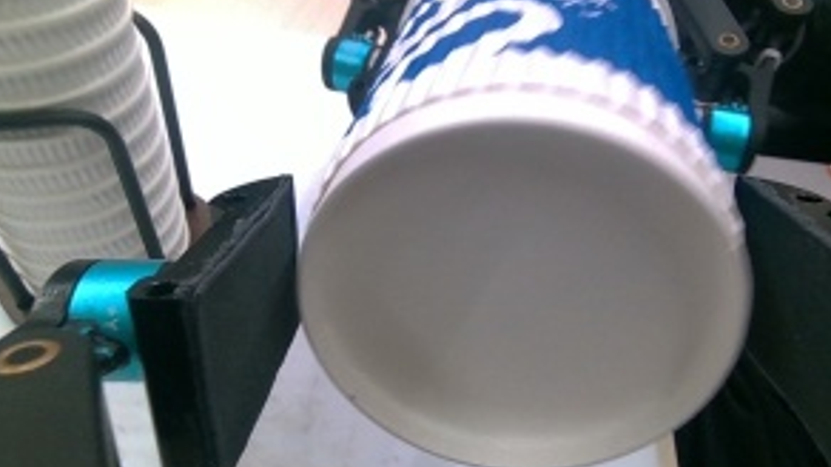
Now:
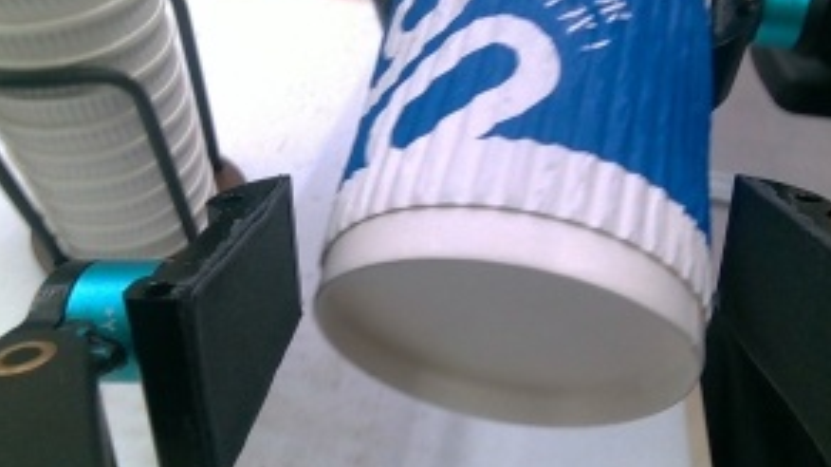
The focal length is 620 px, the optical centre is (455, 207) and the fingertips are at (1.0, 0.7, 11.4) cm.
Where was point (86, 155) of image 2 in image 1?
[54, 196]
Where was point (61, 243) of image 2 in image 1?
[25, 283]
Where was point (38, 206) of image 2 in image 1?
[3, 246]
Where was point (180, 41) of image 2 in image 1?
[155, 81]
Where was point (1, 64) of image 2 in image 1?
out of view
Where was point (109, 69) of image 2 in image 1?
[83, 112]
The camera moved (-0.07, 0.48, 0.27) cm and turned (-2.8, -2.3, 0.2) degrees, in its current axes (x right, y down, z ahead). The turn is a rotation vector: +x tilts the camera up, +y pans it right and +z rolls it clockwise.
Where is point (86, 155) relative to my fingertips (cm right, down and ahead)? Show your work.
In image 1: (54, 196)
Lens distortion: small
Corrected for the turn = (54, 196) rotated by (2.8, 2.3, -0.2) degrees = (88, 168)
Shift in y = 168 - 155 = 13 px
Pixels from centre = 168 - 207 = -39 px
Depth = (focal length × move down - pixels from centre × move ahead) / shift = (620 × 0.48 - (-39) × 0.27) / 13 = (297.6 - (-10.53)) / 13 = 308.13 / 13 = 23.7 cm
Right of the camera = (x - centre x) × depth / focal length = (86 - 455) × 23.7 / 620 = -14.1 cm
Down from the camera = (y - centre y) × depth / focal length = (155 - 207) × 23.7 / 620 = -2.0 cm
Offset = (right, down, depth) - fingertips = (-14.1, -2.0, 23.7) - (1.0, 0.7, 11.4) = (-15.1, -2.7, 12.3) cm
Is that point where the fingertips would close? no
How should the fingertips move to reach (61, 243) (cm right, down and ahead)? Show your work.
In image 1: (25, 283)
Lens distortion: small
Corrected for the turn = (25, 283) rotated by (2.8, 2.3, -0.2) degrees = (63, 252)
Shift in y = 252 - 243 = 9 px, too small to triangulate
Estimated depth ≈ 29.0 cm
Right of the camera ≈ -18.6 cm
Down from the camera ≈ 1.7 cm
Offset = (right, down, depth) - fingertips = (-18.6, 1.7, 29.0) - (1.0, 0.7, 11.4) = (-19.6, 1.0, 17.6) cm
Is that point where the fingertips would close? no
